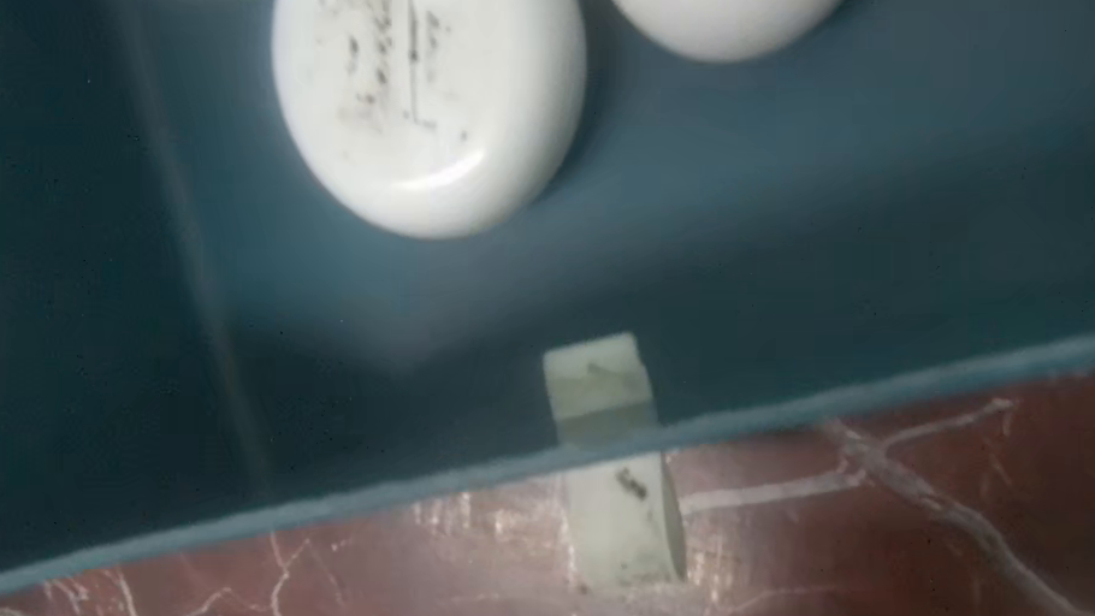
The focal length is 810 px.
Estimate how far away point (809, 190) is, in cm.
12.6
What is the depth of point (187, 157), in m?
0.157
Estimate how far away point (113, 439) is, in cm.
14.2
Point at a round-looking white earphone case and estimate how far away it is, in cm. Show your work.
Location: (432, 46)
Opposite edges: (273, 51), (585, 51)
Size in the image = 585 - 273 = 312 px
True size ≈ 5.0 cm
Distance = focal length * true size / size in the image = 810 * 5.0 / 312 = 13.0 cm
